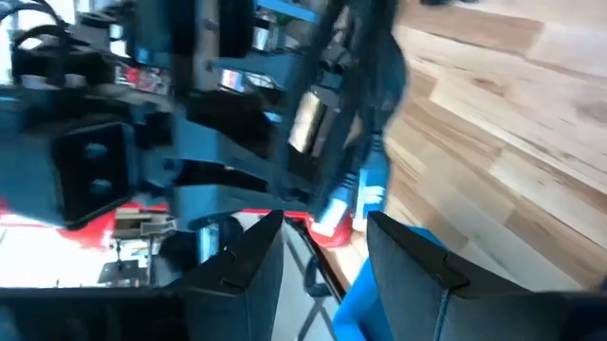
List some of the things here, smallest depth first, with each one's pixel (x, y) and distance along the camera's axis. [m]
- blue plastic bin: [360, 315]; 0.578 m
- red round object: [341, 235]; 0.633 m

